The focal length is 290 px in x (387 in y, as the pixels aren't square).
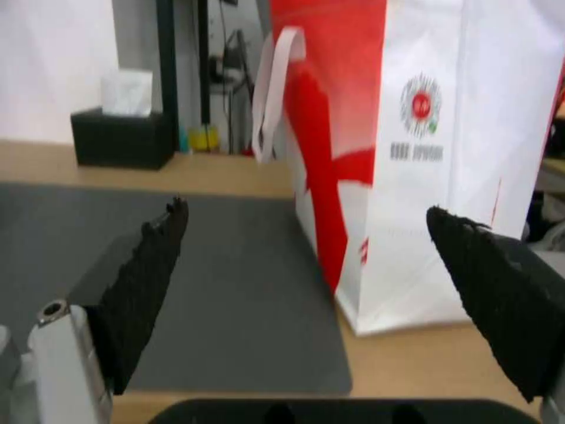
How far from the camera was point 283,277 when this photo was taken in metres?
0.41

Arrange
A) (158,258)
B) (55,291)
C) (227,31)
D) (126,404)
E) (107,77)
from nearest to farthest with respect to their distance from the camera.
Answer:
(158,258)
(126,404)
(55,291)
(107,77)
(227,31)

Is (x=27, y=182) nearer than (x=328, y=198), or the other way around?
(x=328, y=198)

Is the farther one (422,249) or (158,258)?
(422,249)

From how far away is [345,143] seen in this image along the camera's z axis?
291 millimetres

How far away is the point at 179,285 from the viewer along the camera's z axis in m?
0.38

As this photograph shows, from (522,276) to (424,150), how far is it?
0.22 meters

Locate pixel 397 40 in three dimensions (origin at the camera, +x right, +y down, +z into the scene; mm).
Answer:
(104, -118, 259)

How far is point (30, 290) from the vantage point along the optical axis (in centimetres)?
35.4

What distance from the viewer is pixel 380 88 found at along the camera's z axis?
0.27 metres

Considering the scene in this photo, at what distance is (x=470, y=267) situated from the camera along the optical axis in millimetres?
96

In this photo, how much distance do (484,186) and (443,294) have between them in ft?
0.32

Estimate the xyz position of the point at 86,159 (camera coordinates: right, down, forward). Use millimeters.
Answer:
(-485, -99, 702)

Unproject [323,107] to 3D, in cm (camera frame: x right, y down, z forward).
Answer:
(4.3, -8.4, 30.2)

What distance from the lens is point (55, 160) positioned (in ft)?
2.38

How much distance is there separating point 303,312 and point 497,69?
279 millimetres

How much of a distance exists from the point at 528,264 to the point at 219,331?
0.29m

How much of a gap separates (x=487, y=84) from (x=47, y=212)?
0.67 metres

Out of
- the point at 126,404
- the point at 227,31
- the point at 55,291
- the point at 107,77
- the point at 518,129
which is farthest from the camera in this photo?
the point at 227,31

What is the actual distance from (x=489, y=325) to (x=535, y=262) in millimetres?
19

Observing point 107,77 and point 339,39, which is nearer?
point 339,39

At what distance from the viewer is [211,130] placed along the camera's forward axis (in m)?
1.12

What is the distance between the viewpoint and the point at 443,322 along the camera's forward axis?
33.5cm
